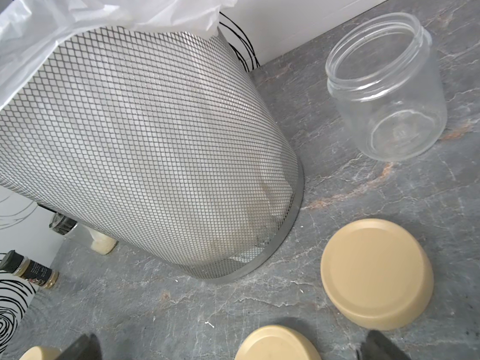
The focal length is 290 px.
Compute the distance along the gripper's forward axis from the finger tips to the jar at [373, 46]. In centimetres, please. 23.1 centimetres
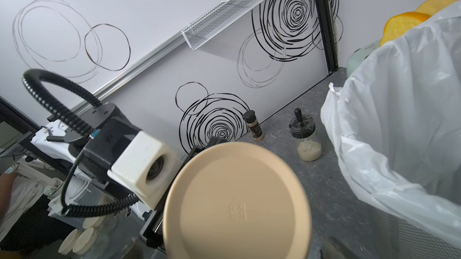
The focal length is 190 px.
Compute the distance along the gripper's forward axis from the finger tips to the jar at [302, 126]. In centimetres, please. 36.7 centimetres
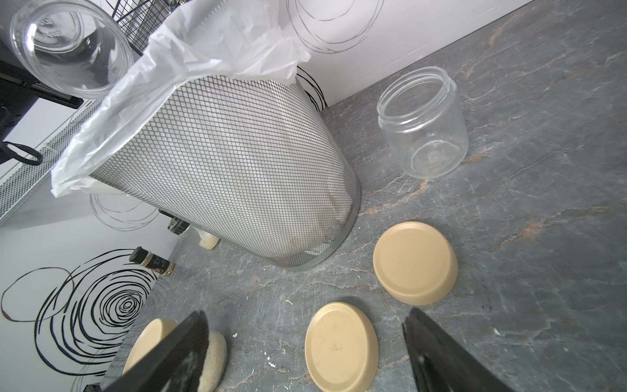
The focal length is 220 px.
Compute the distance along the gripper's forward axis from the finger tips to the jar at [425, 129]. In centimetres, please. 17.6 centimetres
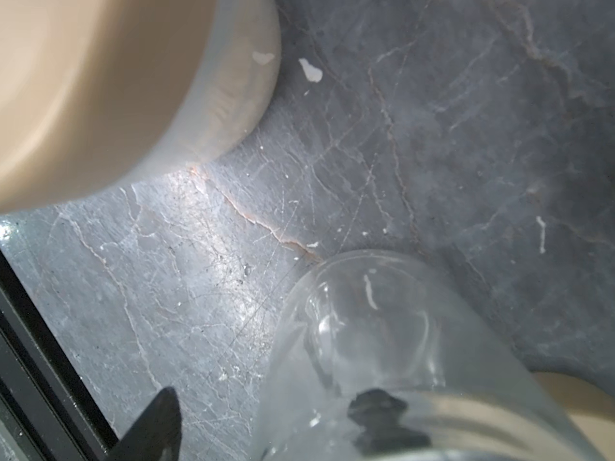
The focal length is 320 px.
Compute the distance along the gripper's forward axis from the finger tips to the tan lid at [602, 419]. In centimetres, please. 2.2 centimetres
